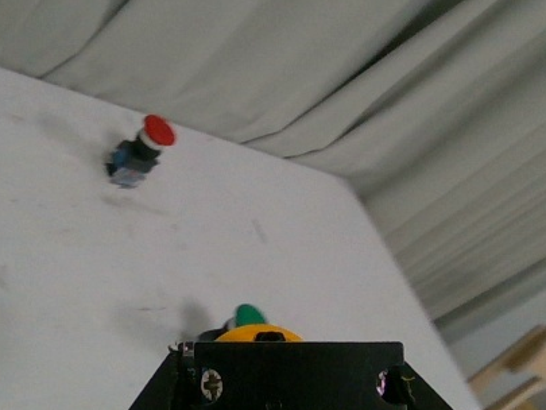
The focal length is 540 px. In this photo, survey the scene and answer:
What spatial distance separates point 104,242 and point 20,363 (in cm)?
15.3

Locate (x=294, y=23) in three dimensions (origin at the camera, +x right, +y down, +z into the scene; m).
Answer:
(0.023, -0.199, 0.608)

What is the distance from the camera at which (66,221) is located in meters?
0.46

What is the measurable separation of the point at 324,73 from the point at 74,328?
0.46m

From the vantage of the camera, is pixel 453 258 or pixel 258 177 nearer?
pixel 258 177

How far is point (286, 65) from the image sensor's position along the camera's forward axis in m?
0.66

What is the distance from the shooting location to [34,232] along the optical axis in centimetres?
42.3

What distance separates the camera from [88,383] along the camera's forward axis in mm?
375

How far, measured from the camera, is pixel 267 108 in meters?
0.73

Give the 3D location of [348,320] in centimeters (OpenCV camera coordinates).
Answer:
(10.1, 15.6, 72.9)

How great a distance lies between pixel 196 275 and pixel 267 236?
179mm

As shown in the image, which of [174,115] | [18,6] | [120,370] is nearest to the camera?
[120,370]

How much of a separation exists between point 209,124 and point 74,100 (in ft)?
0.64

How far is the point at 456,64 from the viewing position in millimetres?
776

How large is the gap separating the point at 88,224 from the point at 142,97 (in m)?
0.21

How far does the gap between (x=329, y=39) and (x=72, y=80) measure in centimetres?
30.0

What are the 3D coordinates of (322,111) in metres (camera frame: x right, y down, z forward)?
(0.068, -0.130, 0.767)

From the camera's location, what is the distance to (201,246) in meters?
0.58

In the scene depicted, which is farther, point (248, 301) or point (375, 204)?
point (375, 204)

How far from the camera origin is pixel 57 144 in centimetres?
50.9

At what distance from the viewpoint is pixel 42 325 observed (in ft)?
1.24

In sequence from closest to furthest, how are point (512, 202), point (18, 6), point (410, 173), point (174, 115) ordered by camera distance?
1. point (18, 6)
2. point (174, 115)
3. point (410, 173)
4. point (512, 202)

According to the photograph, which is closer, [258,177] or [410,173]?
[258,177]
